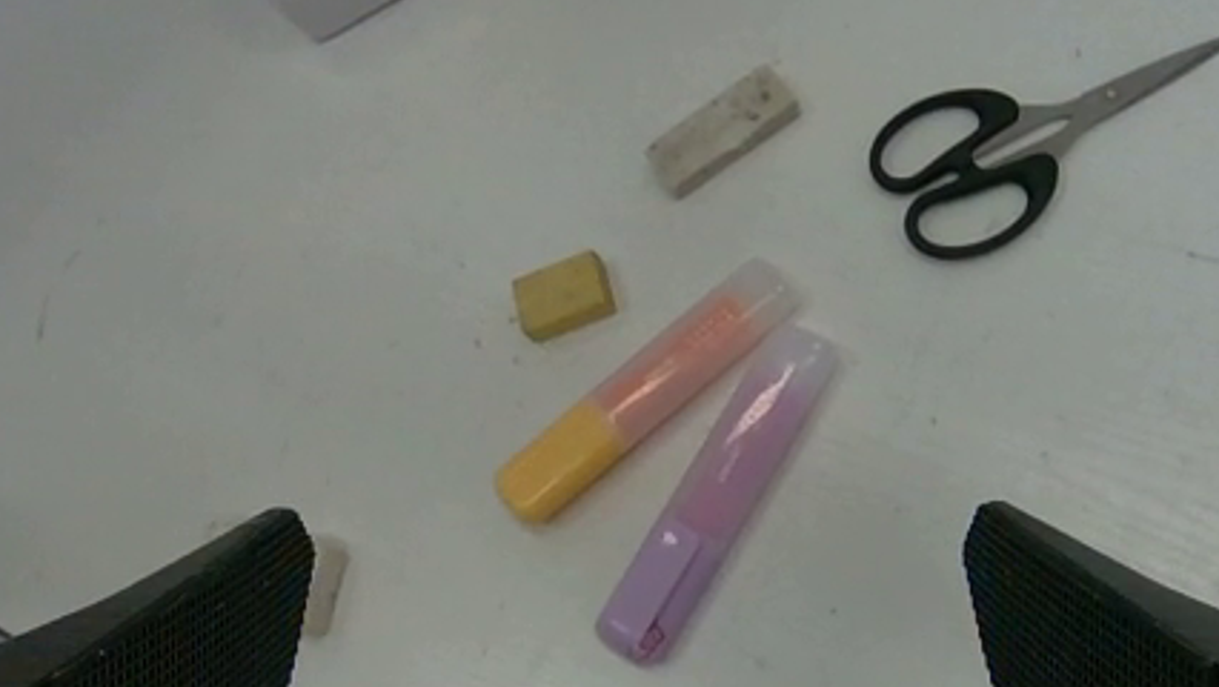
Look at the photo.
Q: After applying np.flipud to the image, which would appear higher, the beige eraser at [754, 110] or the orange highlighter at [653, 387]?
A: the orange highlighter
Q: A curtain is raised over the photo from its bottom edge. Which of the beige eraser or the orange highlighter at [653, 387] gets covered first?
A: the orange highlighter
